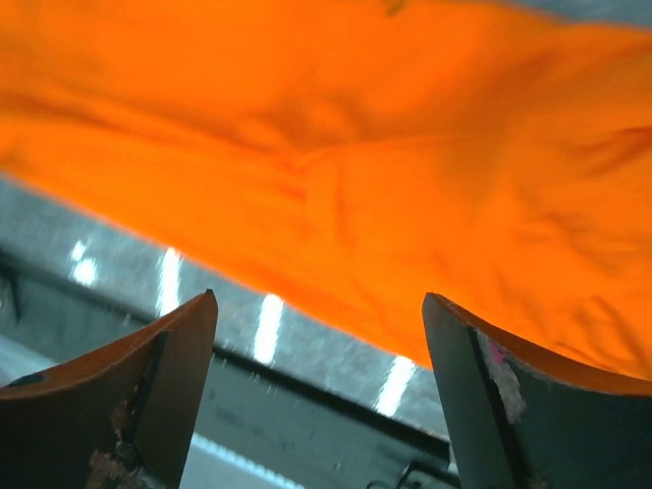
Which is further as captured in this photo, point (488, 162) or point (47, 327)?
point (47, 327)

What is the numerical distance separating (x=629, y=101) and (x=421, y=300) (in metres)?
0.147

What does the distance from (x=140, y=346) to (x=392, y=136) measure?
160 mm

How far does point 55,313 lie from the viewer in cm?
39.6

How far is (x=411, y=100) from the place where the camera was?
0.199m

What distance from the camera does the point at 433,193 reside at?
21.3cm

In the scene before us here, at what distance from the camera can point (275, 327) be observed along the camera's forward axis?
31.1 centimetres

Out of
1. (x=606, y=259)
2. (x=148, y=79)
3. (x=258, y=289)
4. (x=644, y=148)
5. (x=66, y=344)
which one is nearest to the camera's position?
(x=644, y=148)

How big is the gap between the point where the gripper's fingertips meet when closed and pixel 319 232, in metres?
0.111

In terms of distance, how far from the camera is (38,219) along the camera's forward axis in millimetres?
347

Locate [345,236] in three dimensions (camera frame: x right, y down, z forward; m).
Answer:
(0.014, -0.005, 0.250)

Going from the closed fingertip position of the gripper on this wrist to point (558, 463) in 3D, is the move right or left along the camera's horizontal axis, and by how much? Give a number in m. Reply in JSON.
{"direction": "right", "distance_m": 0.041}

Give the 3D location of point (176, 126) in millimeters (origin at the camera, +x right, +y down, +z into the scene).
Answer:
(-94, -76, 253)

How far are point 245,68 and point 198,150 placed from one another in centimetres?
6.1

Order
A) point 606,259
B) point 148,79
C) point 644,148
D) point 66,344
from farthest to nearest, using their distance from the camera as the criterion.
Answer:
1. point 66,344
2. point 148,79
3. point 606,259
4. point 644,148

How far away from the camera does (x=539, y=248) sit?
0.699ft

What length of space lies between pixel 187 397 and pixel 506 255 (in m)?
0.179

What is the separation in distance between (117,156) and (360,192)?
179 mm

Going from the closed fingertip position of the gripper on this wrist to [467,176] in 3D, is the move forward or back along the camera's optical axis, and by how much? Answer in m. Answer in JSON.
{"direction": "forward", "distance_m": 0.052}

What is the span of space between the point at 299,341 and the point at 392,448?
121mm

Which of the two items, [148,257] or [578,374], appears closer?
[578,374]

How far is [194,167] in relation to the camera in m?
0.267

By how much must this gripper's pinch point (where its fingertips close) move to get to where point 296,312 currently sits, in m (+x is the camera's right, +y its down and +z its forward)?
(-0.018, 0.029, 0.149)

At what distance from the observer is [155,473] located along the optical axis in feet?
0.310

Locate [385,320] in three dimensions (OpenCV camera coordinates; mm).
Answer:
(42, 51, 271)

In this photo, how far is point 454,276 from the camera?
23.6 centimetres

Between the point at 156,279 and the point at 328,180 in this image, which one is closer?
the point at 328,180
